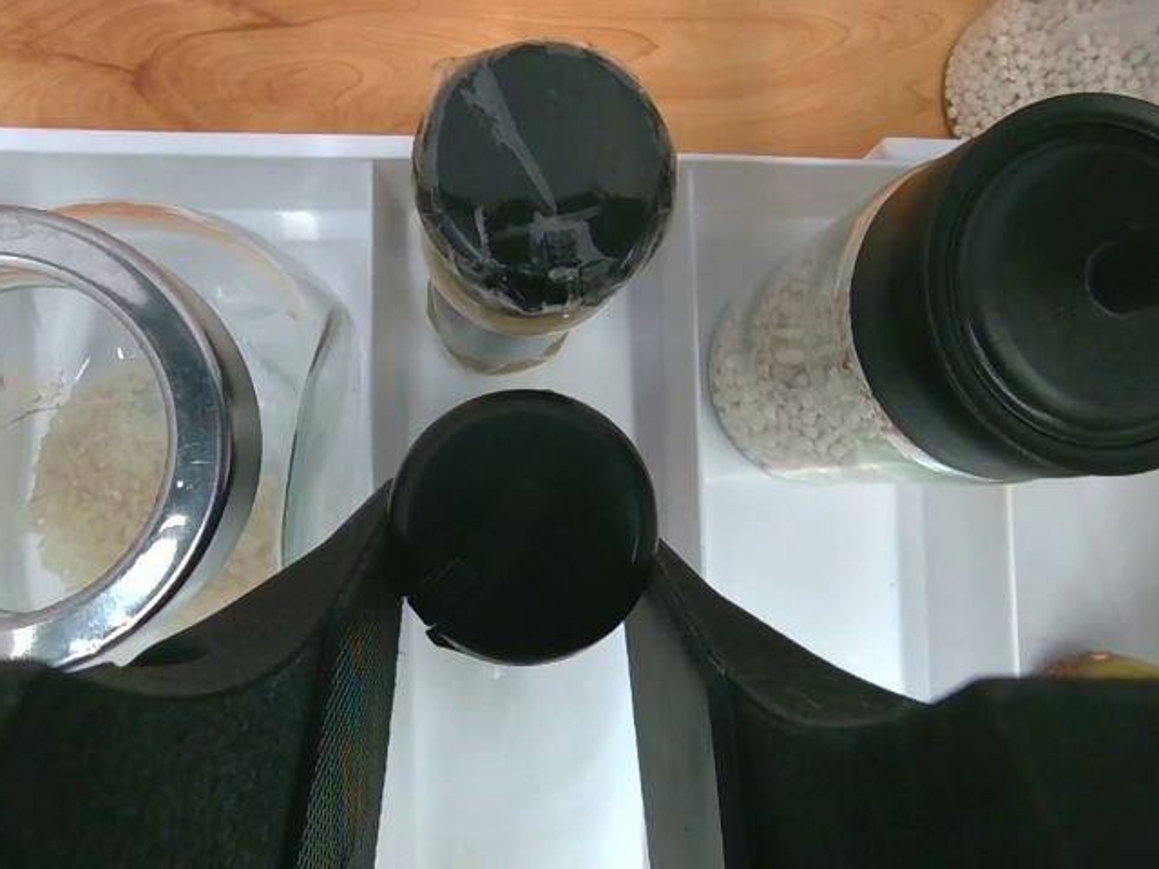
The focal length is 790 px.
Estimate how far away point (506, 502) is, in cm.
12.1
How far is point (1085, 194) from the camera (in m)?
0.121
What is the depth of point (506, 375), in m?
0.221
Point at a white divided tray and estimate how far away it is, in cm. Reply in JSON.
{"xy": [938, 583], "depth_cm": 22.6}
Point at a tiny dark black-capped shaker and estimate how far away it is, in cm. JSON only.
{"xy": [544, 149], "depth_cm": 11.6}
